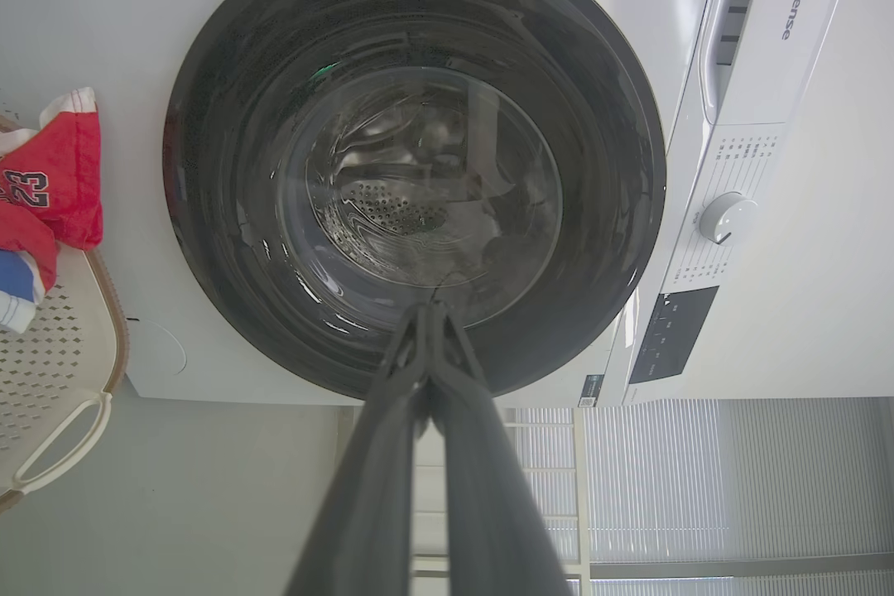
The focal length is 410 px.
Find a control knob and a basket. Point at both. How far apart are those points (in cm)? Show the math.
Control knob: pixel (725, 217), depth ≈ 43.6 cm
Basket: pixel (45, 373), depth ≈ 42.7 cm
Offset across the image ≈ 76.2 cm
Depth offset = 43.6 - 42.7 = 0.9 cm
Total distance = √(offset across the image² + depth offset²) = √(76.2² + 0.9²) = 76.2 cm
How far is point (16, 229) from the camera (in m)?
0.327
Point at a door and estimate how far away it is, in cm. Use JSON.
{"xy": [416, 190], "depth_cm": 46.8}
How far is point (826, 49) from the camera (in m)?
0.356
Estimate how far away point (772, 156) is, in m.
0.415
